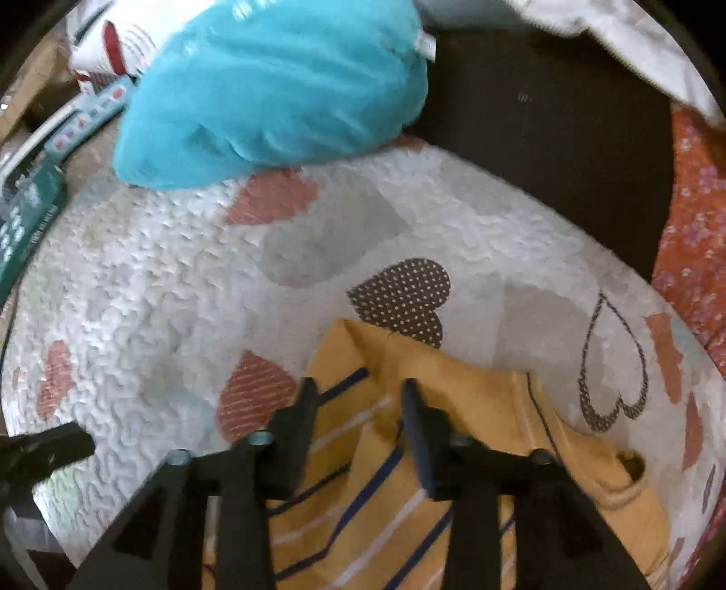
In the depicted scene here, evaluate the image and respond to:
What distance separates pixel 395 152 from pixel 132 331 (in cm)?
27.0

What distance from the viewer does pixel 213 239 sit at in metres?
0.187

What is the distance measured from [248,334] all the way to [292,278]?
45 mm

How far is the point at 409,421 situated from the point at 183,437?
0.133m

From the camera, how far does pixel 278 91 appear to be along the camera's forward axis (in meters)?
0.147

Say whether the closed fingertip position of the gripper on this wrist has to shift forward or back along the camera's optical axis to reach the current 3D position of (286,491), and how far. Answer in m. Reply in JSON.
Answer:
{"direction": "back", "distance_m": 0.070}

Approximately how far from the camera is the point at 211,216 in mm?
197

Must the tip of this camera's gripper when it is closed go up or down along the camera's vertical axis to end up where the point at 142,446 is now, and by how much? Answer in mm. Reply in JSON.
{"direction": "down", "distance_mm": 51}

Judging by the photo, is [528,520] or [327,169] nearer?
[528,520]

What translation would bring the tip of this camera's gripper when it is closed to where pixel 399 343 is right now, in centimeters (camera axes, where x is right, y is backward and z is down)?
(1.9, -0.6, -2.0)

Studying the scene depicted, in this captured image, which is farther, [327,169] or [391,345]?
[327,169]

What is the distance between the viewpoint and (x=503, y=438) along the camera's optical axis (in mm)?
111

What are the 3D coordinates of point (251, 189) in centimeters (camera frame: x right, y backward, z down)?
(-9.2, -20.7, -10.2)

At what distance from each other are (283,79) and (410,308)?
0.184 metres

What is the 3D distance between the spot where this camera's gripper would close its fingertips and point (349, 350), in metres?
0.019

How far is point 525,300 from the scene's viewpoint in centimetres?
16.4

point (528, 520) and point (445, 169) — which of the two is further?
point (445, 169)

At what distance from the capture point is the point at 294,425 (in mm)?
83

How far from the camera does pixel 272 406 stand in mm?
142

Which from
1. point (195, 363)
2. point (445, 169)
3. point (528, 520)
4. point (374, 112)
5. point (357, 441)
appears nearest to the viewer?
point (528, 520)

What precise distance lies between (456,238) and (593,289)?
12.8cm

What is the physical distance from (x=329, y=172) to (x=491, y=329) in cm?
17.5

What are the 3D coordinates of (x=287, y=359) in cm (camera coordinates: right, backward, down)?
(-4.1, -15.3, 2.8)

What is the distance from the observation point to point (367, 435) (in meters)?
0.118

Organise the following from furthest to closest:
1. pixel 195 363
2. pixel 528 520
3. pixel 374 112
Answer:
1. pixel 374 112
2. pixel 195 363
3. pixel 528 520

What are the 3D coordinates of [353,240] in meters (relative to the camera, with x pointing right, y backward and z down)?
(-0.004, -0.184, -0.047)

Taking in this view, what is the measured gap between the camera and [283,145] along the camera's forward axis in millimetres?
197
